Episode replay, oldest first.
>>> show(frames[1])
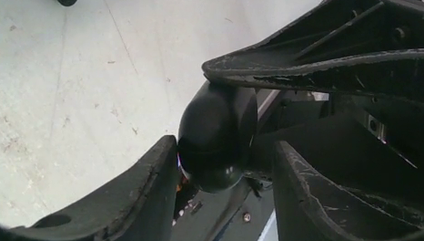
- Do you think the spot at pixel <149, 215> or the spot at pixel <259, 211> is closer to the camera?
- the spot at pixel <149, 215>
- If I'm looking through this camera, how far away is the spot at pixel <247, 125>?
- 160 mm
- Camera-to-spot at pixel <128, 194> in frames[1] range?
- 94 mm
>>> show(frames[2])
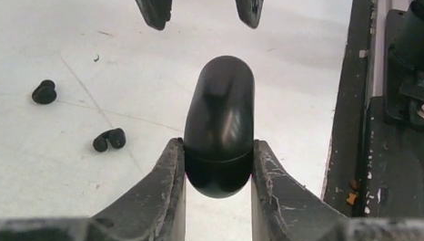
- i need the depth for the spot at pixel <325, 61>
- 421 mm
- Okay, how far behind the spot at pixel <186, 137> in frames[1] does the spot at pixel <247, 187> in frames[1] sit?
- 295 mm
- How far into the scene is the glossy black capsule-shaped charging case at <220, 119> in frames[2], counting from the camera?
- 132 mm
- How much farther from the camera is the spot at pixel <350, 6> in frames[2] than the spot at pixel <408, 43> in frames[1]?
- 358 mm
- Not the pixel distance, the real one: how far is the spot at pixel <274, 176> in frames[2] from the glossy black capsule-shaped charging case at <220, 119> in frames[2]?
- 34 mm
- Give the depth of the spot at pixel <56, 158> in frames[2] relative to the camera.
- 329 mm
